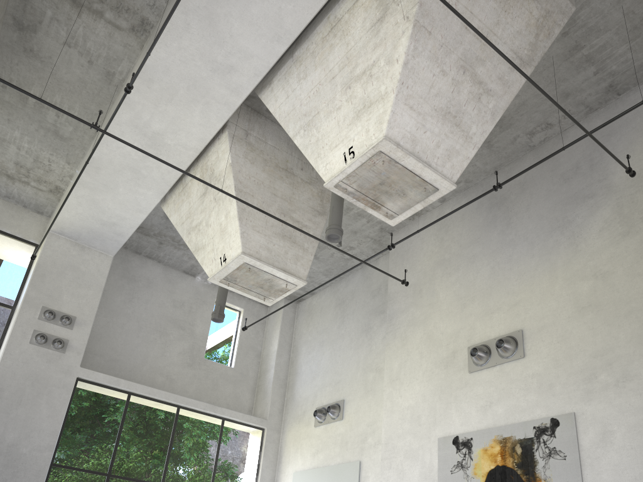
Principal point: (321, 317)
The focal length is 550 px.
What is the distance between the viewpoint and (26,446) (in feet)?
33.7

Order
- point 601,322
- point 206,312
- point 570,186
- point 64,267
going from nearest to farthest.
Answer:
1. point 601,322
2. point 570,186
3. point 64,267
4. point 206,312

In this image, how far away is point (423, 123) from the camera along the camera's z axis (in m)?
6.20

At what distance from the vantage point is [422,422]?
9.39 meters

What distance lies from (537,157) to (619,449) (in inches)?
199

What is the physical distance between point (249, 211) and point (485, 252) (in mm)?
4114

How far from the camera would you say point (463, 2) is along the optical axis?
19.5 ft

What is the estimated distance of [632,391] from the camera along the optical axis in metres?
6.73

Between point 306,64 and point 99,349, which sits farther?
point 99,349

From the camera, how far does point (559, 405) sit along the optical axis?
7.44 meters

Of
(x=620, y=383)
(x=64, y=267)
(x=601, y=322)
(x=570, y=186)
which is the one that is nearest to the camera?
(x=620, y=383)

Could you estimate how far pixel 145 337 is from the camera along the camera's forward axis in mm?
13210

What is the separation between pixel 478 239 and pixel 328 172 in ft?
13.3

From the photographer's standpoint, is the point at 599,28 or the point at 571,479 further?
the point at 599,28

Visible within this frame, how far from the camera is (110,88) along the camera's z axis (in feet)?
29.9

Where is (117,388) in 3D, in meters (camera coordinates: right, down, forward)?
(-4.34, 1.51, 11.71)

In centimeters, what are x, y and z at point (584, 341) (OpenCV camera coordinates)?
(357, 32, 747)

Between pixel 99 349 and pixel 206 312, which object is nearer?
pixel 99 349

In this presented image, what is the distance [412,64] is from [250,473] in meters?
30.2

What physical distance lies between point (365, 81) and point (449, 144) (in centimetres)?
121

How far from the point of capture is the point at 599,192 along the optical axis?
26.5ft

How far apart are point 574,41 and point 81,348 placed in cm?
1031

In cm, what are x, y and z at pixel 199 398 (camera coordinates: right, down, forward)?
(-300, 200, 1357)
